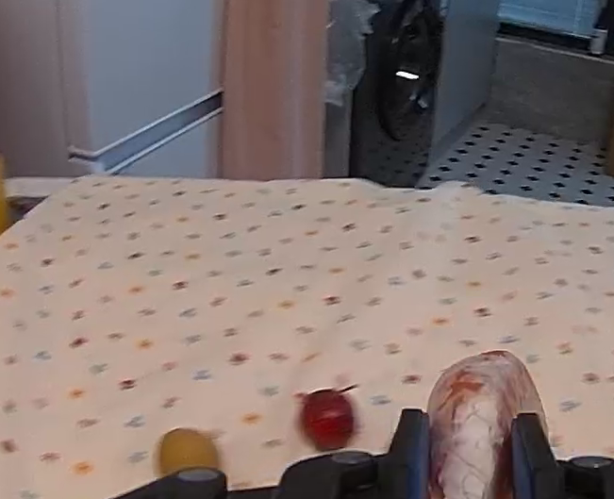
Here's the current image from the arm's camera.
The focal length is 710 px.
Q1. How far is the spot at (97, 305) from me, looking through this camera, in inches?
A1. 15.1in

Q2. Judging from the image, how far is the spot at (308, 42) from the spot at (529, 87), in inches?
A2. 67.4in

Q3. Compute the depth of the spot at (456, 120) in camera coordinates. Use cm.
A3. 247.3cm

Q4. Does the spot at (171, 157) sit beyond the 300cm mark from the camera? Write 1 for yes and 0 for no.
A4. 0

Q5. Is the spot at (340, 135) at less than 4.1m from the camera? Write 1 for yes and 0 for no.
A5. 1

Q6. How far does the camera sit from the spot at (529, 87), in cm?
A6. 269.4cm

